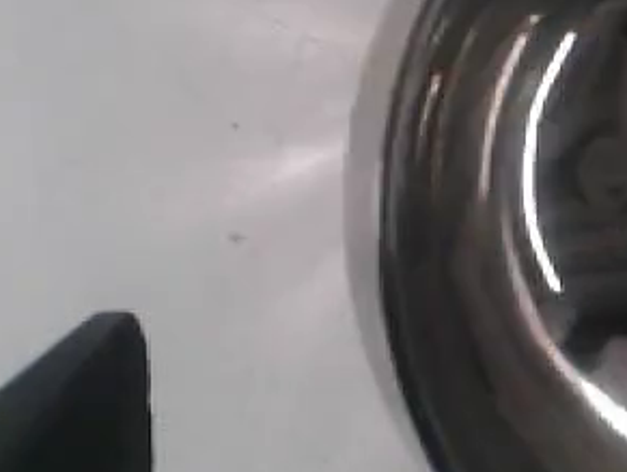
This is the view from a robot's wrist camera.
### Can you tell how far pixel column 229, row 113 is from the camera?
0.180 m

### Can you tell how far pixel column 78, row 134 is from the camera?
0.175 m

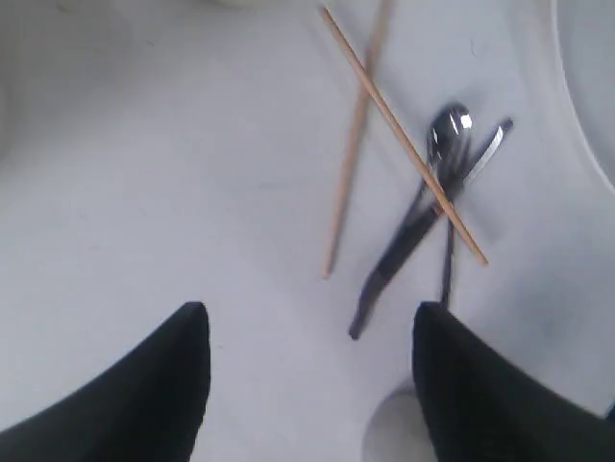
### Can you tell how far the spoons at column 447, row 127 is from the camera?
0.373 m

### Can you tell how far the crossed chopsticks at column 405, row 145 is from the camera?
0.362 m

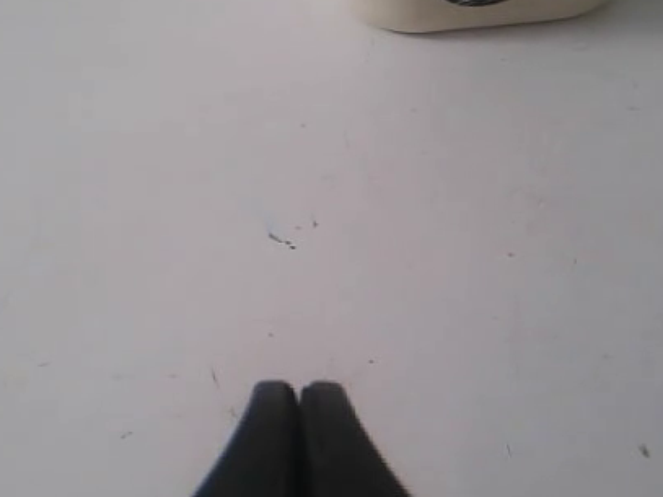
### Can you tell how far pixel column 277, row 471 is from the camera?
0.090 m

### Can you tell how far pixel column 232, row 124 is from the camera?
0.376 m

